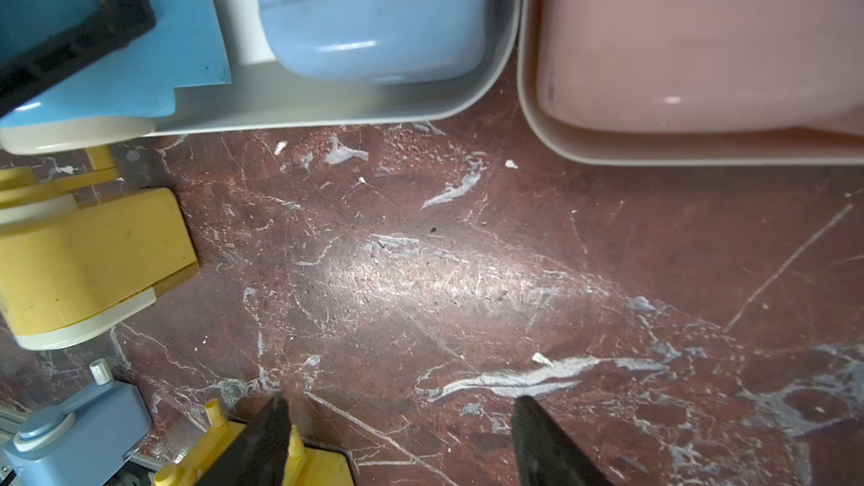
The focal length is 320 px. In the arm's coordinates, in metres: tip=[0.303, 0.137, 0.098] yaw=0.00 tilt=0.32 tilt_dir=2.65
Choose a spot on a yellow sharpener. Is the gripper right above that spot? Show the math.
Yellow sharpener: pixel (74, 264)
Where the gripper would land: (447, 277)
Error right in the image ≈ -0.181 m
Error up in the image ≈ 0.011 m
Image right, in the arm's axes = (cos(yaw), sin(yaw)) = (cos(0.00), sin(0.00)) = (1.000, 0.000)
Image up, in the arm's axes = (-sin(yaw), cos(yaw)) = (0.000, 1.000)
Move = error right × image right + error up × image up = -0.181 × (1.000, 0.000) + 0.011 × (0.000, 1.000) = (-0.181, 0.011) m
Target = tip + move = (0.303, 0.137) + (-0.181, 0.011) = (0.122, 0.148) m
Distance to move = √((-0.181)² + 0.011²) = 0.181 m
Lined up (within 0.02 m)? 0.181 ≥ 0.02, so no
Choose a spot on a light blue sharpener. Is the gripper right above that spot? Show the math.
Light blue sharpener: pixel (68, 449)
Where the gripper would land: (447, 277)
Error right in the image ≈ -0.298 m
Error up in the image ≈ -0.166 m
Image right, in the arm's axes = (cos(yaw), sin(yaw)) = (cos(0.00), sin(0.00)) = (1.000, 0.000)
Image up, in the arm's axes = (-sin(yaw), cos(yaw)) = (0.000, 1.000)
Move = error right × image right + error up × image up = -0.298 × (1.000, 0.000) + (-0.166) × (0.000, 1.000) = (-0.298, -0.166) m
Target = tip + move = (0.303, 0.137) + (-0.298, -0.166) = (0.005, -0.029) m
Distance to move = √((-0.298)² + (-0.166)²) = 0.341 m
Lined up (within 0.02 m)? 0.341 ≥ 0.02, so no
